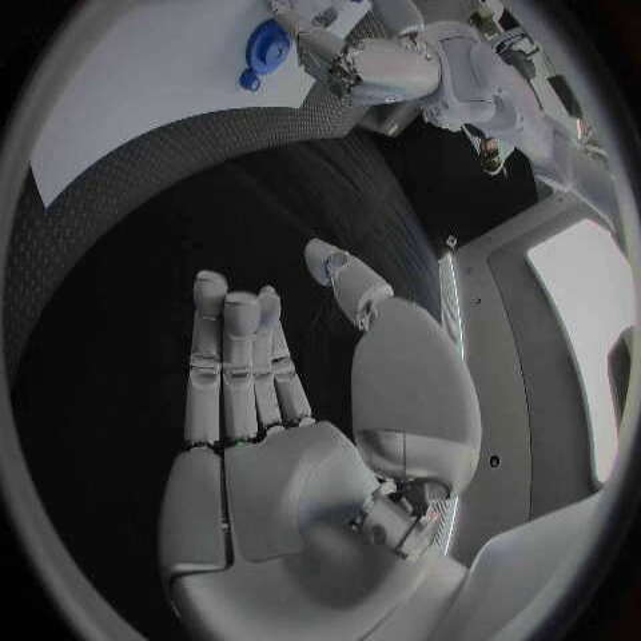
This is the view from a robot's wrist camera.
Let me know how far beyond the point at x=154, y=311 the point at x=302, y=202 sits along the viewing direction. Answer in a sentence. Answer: The range offset of the point at x=302, y=202 beyond the point at x=154, y=311 is 20.3cm.
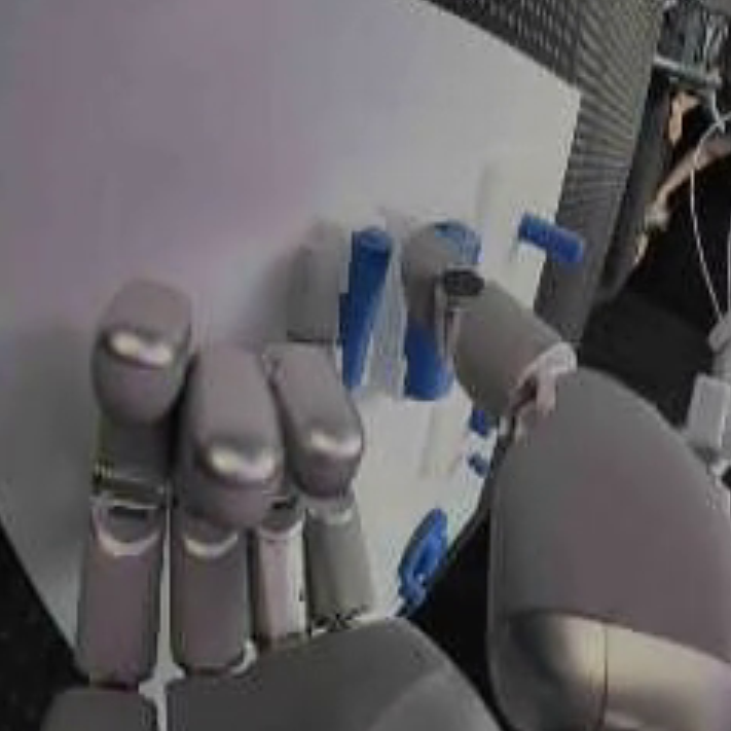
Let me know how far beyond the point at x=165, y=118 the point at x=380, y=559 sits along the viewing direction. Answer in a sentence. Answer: The range offset of the point at x=380, y=559 beyond the point at x=165, y=118 is 20.0cm.
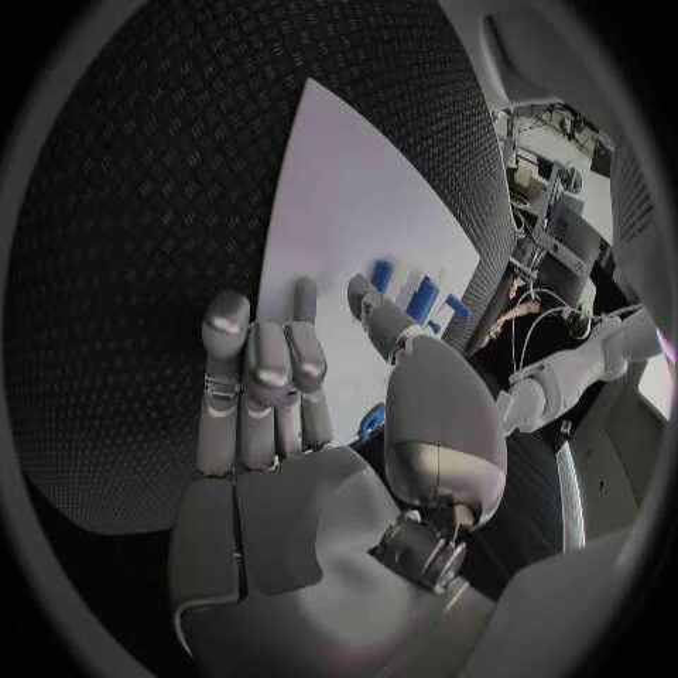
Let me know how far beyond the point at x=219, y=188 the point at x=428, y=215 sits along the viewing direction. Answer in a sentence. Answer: The range offset of the point at x=428, y=215 beyond the point at x=219, y=188 is 8.4cm.
